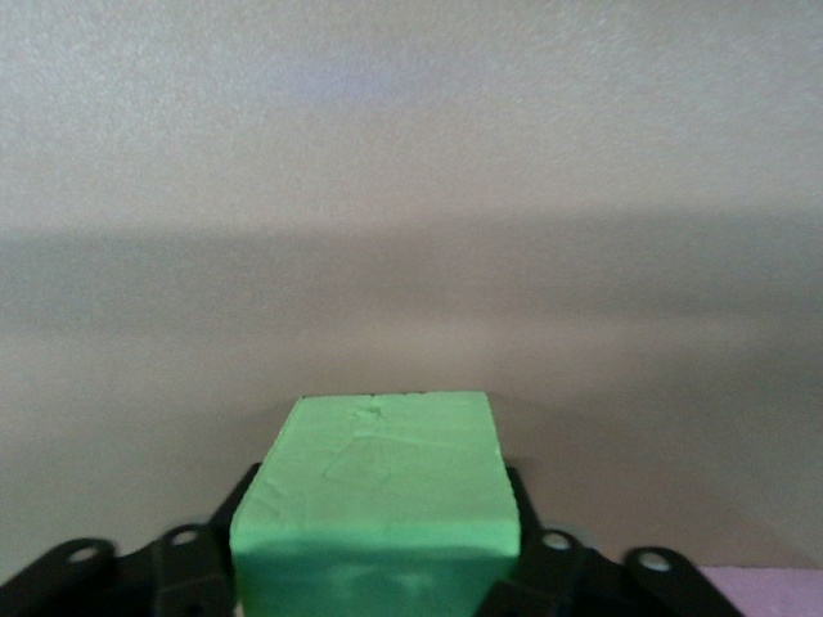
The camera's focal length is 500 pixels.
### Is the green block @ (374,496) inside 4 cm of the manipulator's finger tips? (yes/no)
no

